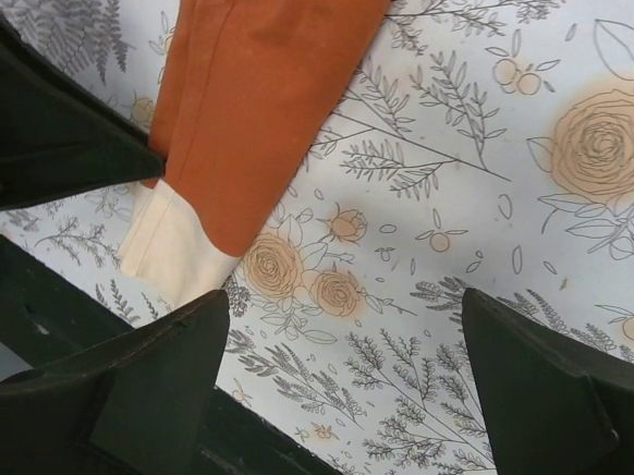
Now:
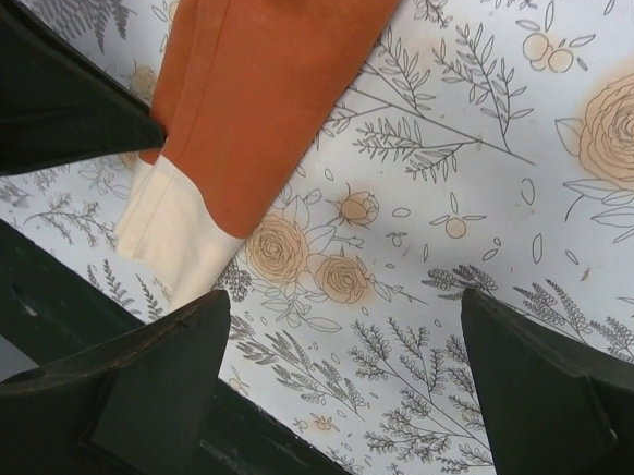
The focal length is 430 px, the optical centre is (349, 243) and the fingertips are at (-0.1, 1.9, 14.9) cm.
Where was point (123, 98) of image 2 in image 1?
[124, 131]
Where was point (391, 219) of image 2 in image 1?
[379, 235]
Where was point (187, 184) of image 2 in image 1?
[185, 206]
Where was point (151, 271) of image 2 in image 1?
[154, 288]
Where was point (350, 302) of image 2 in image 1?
[343, 315]
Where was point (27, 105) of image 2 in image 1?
[34, 140]
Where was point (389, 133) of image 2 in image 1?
[373, 154]
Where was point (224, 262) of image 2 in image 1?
[222, 278]
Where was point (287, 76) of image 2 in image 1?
[273, 104]
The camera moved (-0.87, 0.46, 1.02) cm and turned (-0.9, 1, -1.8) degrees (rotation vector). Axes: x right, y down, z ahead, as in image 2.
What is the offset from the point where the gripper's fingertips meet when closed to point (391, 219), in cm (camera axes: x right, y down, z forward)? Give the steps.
Same point in image 1: (379, 235)
Lens distortion: small
With the camera's turn undone = (379, 235) rotated by (0.9, -1, 1.8) degrees = (372, 229)
Disparity in x = 372 - 391 = -19 px
Pixels from centre = 372 - 349 = 23 px
Depth = (focal length * move right - pixels from centre * move ahead) / disparity = (430 * (-0.87) - 23 * 1.02) / (-19) = (-374.1 - 23.46) / (-19) = -397.56 / (-19) = 20.9 cm
Right of the camera = (x - centre x) * depth / focal length = (391 - 349) * 20.9 / 430 = 2.0 cm
Down from the camera = (y - centre y) * depth / focal length = (219 - 243) * 20.9 / 430 = -1.2 cm
Offset = (right, down, depth) - fingertips = (2.0, -1.2, 20.9) - (-0.1, 1.9, 14.9) = (2.1, -3.1, 6.0) cm
Between the fingers? no
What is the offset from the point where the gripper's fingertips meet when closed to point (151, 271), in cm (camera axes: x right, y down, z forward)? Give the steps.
Same point in image 1: (154, 288)
Lens distortion: small
With the camera's turn undone = (154, 288) rotated by (0.9, -1, 1.8) degrees = (144, 275)
Disparity in x = 144 - 151 = -7 px, too small to triangulate
Depth: about 27.6 cm
Right of the camera = (x - centre x) * depth / focal length = (151 - 349) * 27.6 / 430 = -12.7 cm
Down from the camera = (y - centre y) * depth / focal length = (271 - 243) * 27.6 / 430 = 1.8 cm
Offset = (right, down, depth) - fingertips = (-12.7, 1.8, 27.6) - (-0.1, 1.9, 14.9) = (-12.6, -0.1, 12.7) cm
Between the fingers? no
